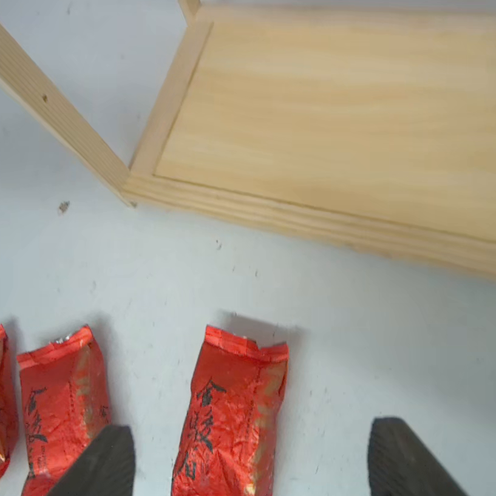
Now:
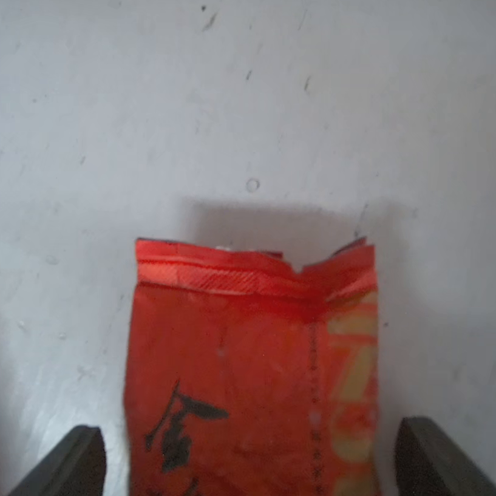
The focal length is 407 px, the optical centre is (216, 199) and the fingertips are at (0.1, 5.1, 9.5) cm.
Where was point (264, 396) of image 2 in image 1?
[240, 389]
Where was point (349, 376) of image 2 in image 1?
[268, 387]
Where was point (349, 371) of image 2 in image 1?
[269, 386]
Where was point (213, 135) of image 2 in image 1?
[219, 293]
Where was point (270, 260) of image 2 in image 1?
[250, 343]
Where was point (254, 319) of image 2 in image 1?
[241, 363]
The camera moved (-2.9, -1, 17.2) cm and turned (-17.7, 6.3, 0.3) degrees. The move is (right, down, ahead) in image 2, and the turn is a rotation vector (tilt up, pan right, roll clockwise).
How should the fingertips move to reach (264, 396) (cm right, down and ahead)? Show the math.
In image 1: (240, 389)
Lens distortion: small, but non-square pixels can throw off triangulation
Estimated depth ≈ 8.2 cm
Right of the camera ≈ 0.9 cm
Down from the camera ≈ 3.7 cm
From the fingertips = (right, down, depth) - fingertips = (0.9, 3.7, 8.2) - (0.1, 5.1, 9.5) = (0.8, -1.4, -1.3) cm
Would the fingertips close on that exact spot? no
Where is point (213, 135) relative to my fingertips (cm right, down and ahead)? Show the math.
In image 1: (219, 293)
Lens distortion: small
Corrected for the turn = (219, 293) rotated by (17.7, -6.3, -0.3) degrees = (174, 166)
Shift in x = 174 - 213 = -39 px
Pixels from centre = 174 - 216 = -42 px
Depth = (focal length × move right - pixels from centre × move ahead) / shift = (407 × (-2.9) - (-42) × 17.2) / (-39) = (-1180.3 - (-722.4)) / (-39) = -457.9 / (-39) = 11.7 cm
Right of the camera = (x - centre x) × depth / focal length = (213 - 216) × 11.7 / 407 = -0.1 cm
Down from the camera = (y - centre y) × depth / focal length = (135 - 199) × 11.7 / 407 = -1.8 cm
From the fingertips = (right, down, depth) - fingertips = (-0.1, -1.8, 11.7) - (0.1, 5.1, 9.5) = (-0.2, -6.9, 2.2) cm
Would the fingertips close on that exact spot? no
